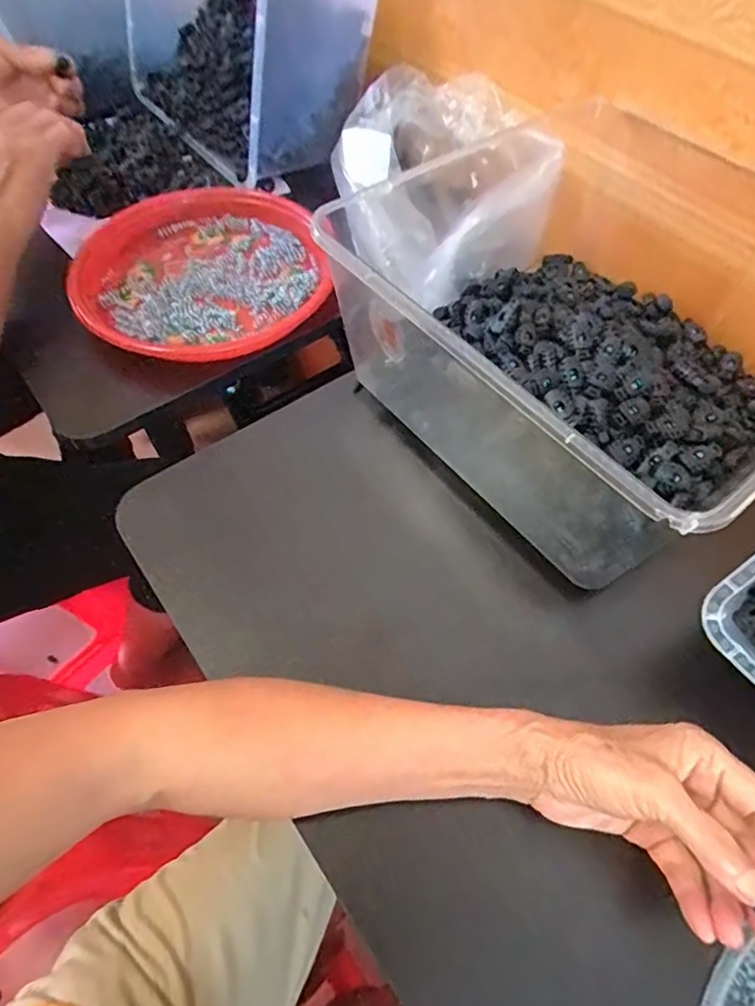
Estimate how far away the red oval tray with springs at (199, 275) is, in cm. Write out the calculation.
Endpoints: (66, 294), (326, 257)
Actual size ≈ 24.9 cm
Apparent size = √((326 - 66)² + (294 - 257)²) = 263 px
Focal length ≈ 560 px
Distance = focal length × actual size / apparent size = 560 × 24.9 / 263 = 53.0 cm
